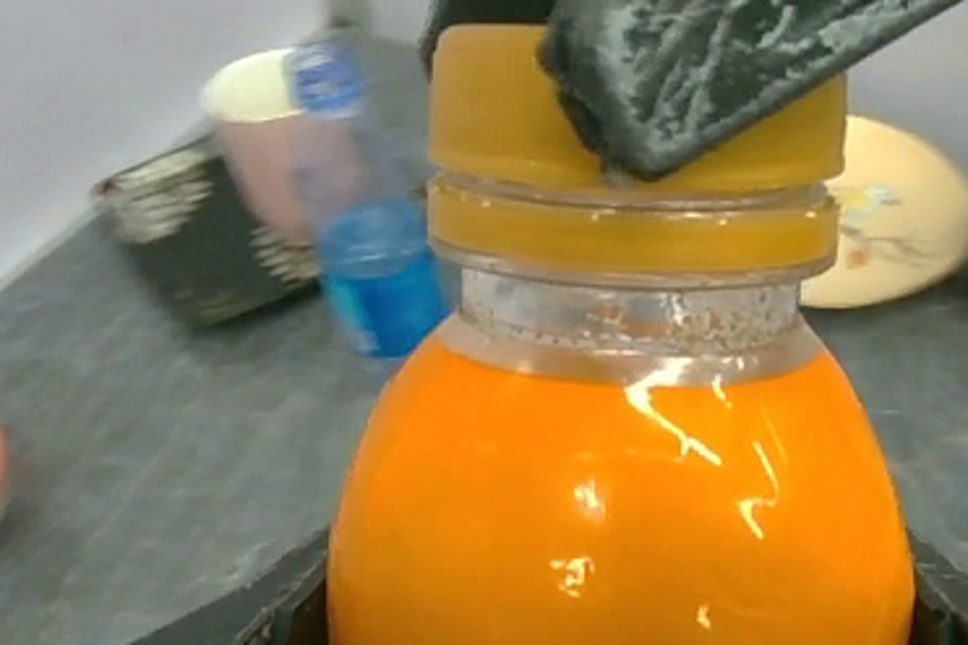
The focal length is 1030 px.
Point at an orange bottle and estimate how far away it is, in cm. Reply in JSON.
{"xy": [624, 562], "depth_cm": 8.5}
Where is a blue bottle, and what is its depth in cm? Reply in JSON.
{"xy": [382, 280], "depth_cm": 54.4}
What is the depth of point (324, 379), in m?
0.639
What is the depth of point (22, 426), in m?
0.620
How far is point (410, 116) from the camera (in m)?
0.831
